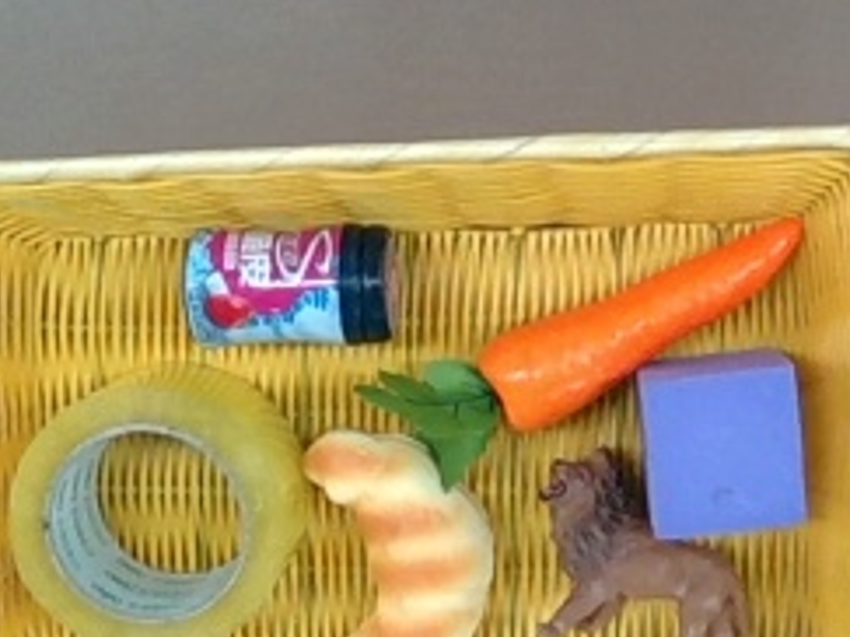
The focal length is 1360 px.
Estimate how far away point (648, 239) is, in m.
0.57
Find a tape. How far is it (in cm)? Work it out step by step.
Position in the image: (134, 607)
Opposite edges: (12, 511), (309, 511)
Size in the image = 309 - 12 = 297 px
Actual size ≈ 11.6 cm
Distance from the camera = focal length · actual size / size in the image = 1360 · 11.6 / 297 = 53.1 cm
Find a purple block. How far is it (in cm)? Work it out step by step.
Position in the image: (725, 446)
Opposite edges: (712, 355), (732, 529)
Size in the image = √((732 - 712)² + (529 - 355)²) = 175 px
Actual size ≈ 6.7 cm
Distance from the camera = focal length · actual size / size in the image = 1360 · 6.7 / 175 = 52.1 cm
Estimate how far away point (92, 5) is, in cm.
56.3
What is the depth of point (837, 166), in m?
0.52
